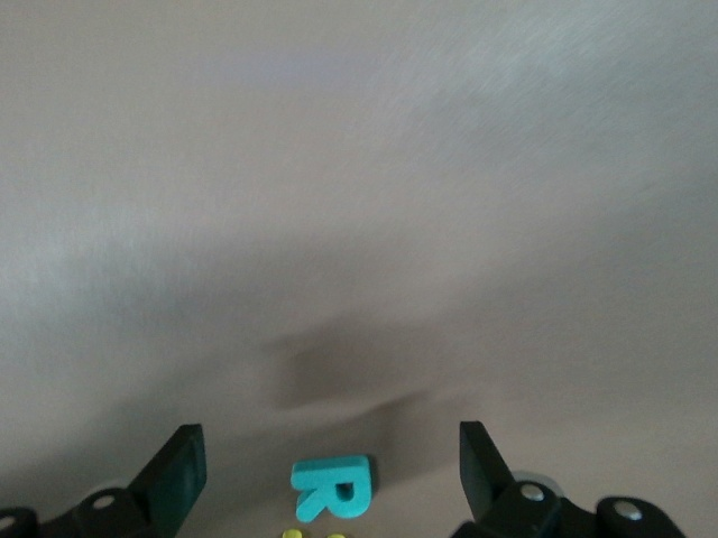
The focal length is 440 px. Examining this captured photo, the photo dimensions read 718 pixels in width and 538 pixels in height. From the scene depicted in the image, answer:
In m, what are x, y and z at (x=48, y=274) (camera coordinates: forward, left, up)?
(0.178, 0.129, -0.001)

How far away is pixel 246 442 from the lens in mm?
191

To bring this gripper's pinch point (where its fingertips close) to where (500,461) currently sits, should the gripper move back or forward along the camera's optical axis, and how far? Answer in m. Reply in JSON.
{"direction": "back", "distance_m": 0.044}

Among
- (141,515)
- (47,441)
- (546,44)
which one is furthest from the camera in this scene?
(47,441)

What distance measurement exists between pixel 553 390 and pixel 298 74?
0.548ft

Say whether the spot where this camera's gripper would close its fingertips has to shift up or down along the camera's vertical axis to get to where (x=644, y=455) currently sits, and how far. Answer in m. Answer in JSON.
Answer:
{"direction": "down", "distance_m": 0.023}

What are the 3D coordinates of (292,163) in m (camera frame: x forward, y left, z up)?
(0.170, 0.027, 0.042)

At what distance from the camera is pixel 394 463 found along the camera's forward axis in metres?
0.193

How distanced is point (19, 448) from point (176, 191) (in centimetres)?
13.8

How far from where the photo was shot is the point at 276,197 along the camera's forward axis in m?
0.172

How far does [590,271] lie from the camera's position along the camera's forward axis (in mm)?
177

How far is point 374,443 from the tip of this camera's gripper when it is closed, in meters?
0.036

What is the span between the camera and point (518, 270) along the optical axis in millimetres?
177

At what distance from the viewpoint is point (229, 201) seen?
0.567 ft

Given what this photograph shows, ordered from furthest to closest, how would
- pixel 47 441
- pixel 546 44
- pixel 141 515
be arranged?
pixel 47 441 > pixel 546 44 > pixel 141 515

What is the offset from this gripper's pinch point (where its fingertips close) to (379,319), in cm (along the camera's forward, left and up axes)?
(1.7, -1.8, 3.9)

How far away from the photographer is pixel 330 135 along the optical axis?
16.8cm

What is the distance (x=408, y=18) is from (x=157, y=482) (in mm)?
173

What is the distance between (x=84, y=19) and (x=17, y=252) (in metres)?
0.096

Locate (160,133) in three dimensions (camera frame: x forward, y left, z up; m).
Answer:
(0.168, 0.078, 0.053)

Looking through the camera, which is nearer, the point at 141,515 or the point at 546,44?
the point at 141,515

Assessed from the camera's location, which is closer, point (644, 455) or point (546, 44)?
point (546, 44)

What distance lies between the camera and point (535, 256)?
176 millimetres

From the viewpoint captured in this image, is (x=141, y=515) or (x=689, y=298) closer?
(x=141, y=515)

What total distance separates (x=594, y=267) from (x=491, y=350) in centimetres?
5.4

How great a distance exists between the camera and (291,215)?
6.84 inches

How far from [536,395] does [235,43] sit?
18.8 cm
